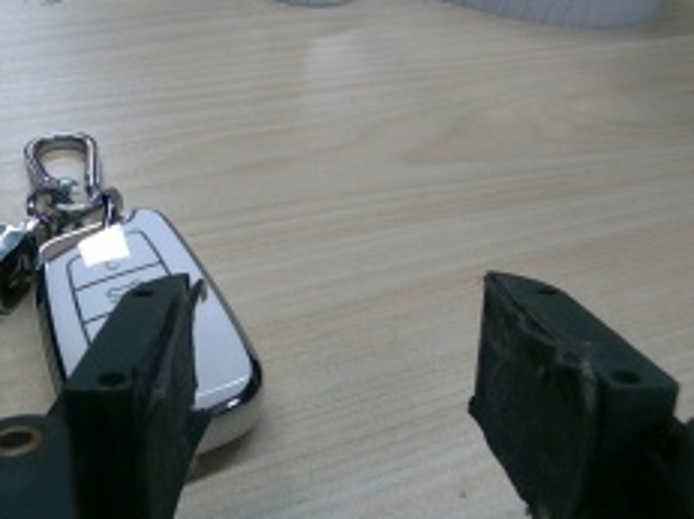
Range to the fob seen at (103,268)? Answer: About 14.9 centimeters.
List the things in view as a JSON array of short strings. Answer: ["car key fob", "metal clip", "dark gripper jaws", "wood-grain surface", "partly visible grey objects at the top edge"]
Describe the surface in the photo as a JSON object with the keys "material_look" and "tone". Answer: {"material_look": "wood grain", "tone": "light"}
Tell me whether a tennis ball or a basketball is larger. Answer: A basketball is larger than a tennis ball.
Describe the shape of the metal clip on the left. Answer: It is a rounded, elongated loop.
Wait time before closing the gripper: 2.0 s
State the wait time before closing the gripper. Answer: The wait time before closing the gripper is 2.0 s.
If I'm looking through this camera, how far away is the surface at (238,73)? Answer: About 25.7 centimeters.
